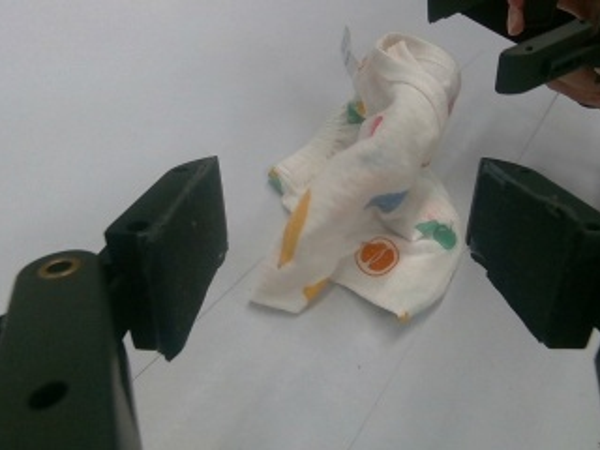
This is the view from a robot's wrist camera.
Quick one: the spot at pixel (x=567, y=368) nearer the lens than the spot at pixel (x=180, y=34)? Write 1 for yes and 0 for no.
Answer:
1
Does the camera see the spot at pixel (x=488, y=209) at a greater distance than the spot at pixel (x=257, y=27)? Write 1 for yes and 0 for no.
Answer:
0
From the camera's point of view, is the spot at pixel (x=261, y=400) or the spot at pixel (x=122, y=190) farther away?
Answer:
spot at pixel (x=122, y=190)
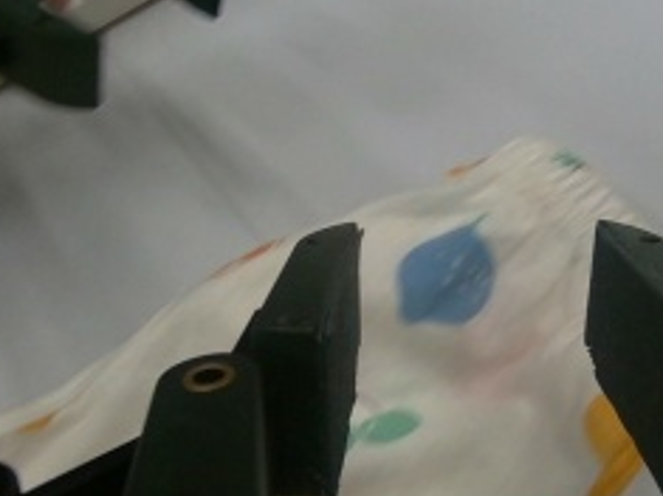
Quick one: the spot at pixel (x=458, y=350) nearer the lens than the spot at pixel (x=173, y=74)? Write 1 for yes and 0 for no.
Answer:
1
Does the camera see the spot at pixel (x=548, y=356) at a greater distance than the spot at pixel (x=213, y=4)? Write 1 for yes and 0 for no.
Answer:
0
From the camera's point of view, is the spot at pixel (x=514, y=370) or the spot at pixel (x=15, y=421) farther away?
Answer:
spot at pixel (x=15, y=421)
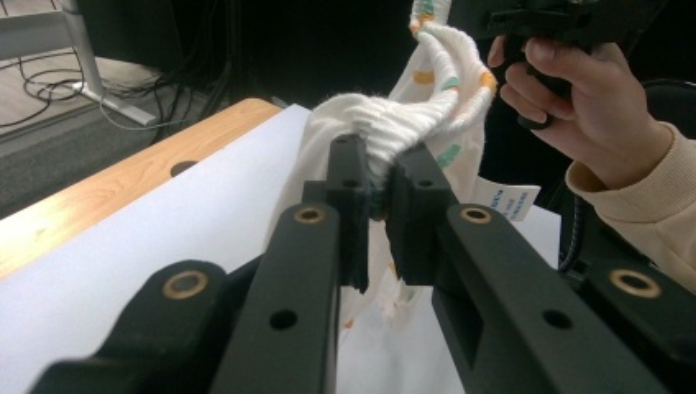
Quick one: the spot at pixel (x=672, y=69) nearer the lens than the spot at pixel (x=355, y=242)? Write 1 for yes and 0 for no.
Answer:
0
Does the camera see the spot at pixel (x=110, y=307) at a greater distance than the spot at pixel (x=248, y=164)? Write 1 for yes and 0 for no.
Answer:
0
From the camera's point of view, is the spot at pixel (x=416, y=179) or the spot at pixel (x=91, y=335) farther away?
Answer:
spot at pixel (x=91, y=335)
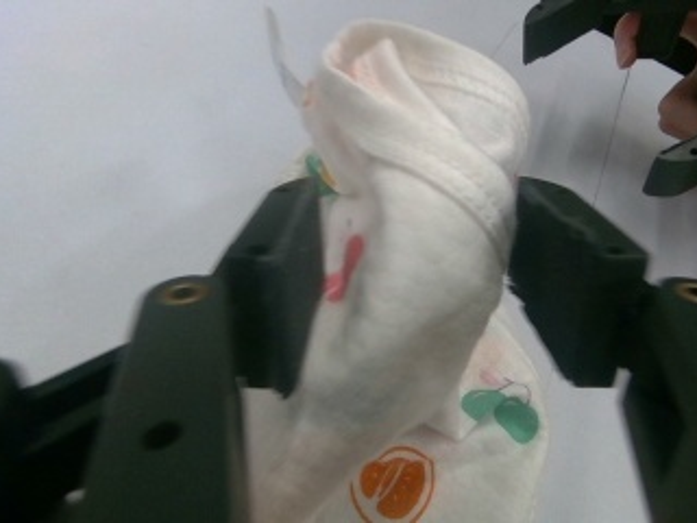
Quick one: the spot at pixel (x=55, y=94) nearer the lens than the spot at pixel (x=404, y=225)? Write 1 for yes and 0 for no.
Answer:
0
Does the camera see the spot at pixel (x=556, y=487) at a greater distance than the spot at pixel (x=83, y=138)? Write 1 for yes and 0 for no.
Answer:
0
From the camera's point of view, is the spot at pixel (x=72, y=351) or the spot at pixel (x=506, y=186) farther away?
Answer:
spot at pixel (x=72, y=351)
